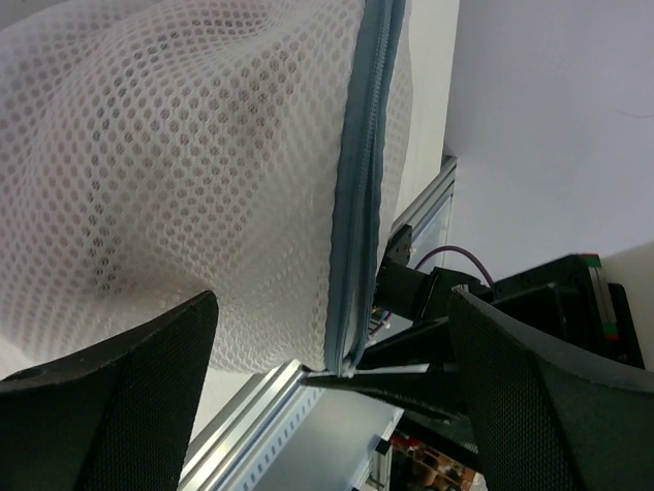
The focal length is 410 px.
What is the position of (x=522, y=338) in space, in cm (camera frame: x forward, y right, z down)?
(9.7, 4.7, 2.3)

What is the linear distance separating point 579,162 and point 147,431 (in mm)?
679

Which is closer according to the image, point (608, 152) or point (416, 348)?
point (416, 348)

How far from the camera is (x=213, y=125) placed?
124 mm

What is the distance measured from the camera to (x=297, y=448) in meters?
0.485

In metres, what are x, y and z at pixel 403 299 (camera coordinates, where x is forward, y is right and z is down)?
(0.485, 0.092, 0.065)

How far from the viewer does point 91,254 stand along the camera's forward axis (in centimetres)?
12.8

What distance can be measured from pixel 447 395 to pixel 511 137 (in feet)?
1.913

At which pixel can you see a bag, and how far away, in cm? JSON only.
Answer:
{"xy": [333, 308], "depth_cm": 14.1}

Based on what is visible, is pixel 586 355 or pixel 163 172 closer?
pixel 586 355

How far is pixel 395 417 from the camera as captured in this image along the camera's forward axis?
899 millimetres

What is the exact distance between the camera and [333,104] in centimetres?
12.3

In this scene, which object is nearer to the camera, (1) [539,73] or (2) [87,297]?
(2) [87,297]

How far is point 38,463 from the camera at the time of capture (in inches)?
2.46

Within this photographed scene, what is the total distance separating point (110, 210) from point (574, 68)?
61.8 centimetres

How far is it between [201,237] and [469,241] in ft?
2.403

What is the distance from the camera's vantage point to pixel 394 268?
1.666 feet

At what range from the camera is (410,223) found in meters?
0.596
